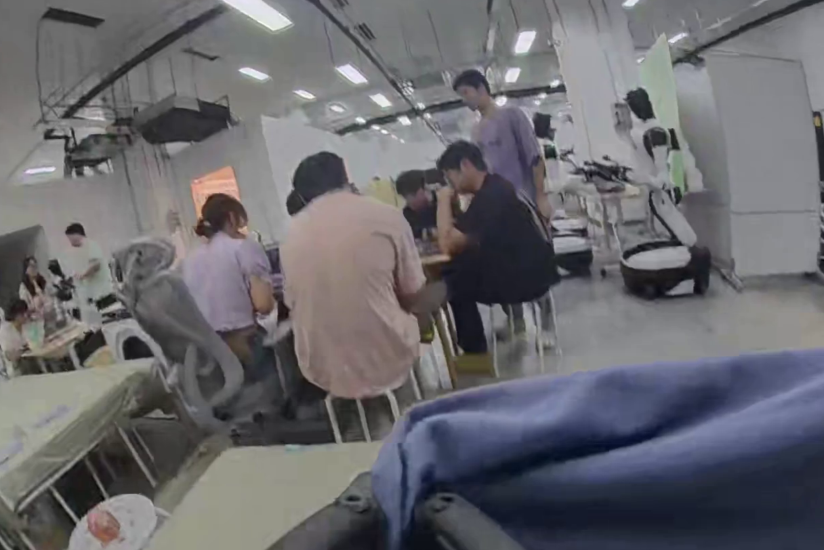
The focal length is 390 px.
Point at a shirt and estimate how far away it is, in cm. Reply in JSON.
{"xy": [349, 256], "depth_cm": 115.7}
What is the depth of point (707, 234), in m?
2.57
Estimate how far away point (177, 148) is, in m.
6.24
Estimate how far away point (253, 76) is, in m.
6.48
